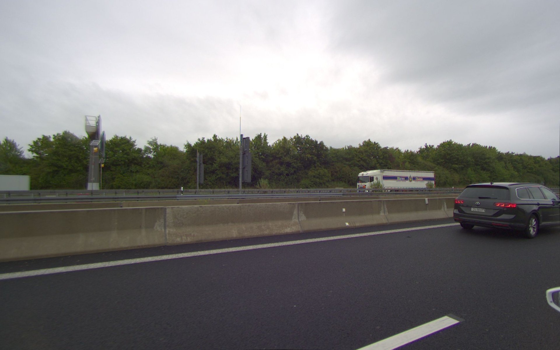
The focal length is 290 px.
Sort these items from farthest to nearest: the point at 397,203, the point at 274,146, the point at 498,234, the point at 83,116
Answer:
the point at 274,146 > the point at 83,116 > the point at 397,203 > the point at 498,234

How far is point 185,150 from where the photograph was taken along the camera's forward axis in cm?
6464

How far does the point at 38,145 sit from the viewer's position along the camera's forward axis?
53189 mm

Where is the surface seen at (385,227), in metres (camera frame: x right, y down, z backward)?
(3.06, 1.45, -8.49)

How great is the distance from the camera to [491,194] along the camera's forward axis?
284 inches

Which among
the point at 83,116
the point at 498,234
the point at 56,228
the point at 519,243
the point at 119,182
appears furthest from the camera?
the point at 119,182

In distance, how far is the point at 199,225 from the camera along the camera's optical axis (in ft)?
21.9

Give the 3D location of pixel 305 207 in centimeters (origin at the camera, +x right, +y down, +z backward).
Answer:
(67, 83, -823)

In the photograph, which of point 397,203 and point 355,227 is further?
point 397,203

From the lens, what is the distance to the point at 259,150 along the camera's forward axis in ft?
204

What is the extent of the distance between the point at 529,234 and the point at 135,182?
57674 mm

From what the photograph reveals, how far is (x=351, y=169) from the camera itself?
68125mm

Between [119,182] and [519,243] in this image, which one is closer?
[519,243]

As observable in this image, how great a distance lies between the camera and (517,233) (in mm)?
7386

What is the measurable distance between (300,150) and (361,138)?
2001cm

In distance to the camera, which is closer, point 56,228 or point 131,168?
point 56,228

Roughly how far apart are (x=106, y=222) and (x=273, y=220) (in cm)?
382

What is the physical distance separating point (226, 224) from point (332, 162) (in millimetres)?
63383

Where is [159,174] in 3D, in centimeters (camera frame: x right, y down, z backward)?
(-2344, -48, -5498)

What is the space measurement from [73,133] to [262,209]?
62.3 meters

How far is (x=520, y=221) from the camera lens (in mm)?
7561

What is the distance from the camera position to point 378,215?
9597 mm

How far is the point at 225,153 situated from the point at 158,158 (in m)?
13.3
